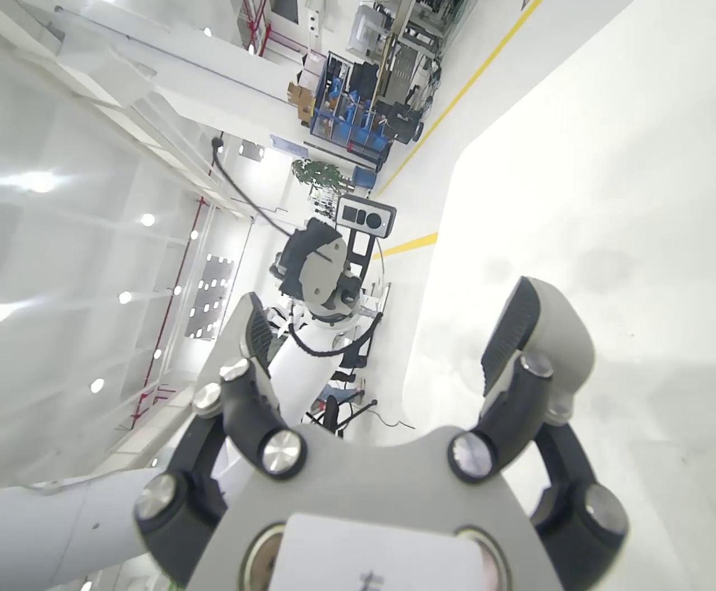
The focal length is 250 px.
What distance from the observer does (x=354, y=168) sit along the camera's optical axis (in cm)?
510.7

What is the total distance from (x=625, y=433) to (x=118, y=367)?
7.44 meters

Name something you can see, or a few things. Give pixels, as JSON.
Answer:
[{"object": "zip tie", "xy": [241, 193]}]

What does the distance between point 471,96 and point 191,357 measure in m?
7.91

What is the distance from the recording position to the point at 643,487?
170 millimetres

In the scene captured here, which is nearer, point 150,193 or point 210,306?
point 150,193

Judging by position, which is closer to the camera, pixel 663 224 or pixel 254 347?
pixel 254 347

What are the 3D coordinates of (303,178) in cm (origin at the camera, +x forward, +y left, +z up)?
(536.1, 164.3, 210.7)

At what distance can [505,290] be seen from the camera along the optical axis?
0.34m

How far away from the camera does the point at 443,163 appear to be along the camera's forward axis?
2360mm

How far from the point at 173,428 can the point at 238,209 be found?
5.29 meters

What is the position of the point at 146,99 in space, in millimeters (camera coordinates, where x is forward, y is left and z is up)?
(4299, 4021, 3048)

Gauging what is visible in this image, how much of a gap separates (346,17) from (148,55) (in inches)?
125.71

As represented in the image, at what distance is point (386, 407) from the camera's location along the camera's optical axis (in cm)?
219.8

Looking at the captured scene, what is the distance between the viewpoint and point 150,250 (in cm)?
533.6

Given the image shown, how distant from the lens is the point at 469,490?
5.2 centimetres

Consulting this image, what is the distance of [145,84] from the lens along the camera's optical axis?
386.3 cm

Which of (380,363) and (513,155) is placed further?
(380,363)
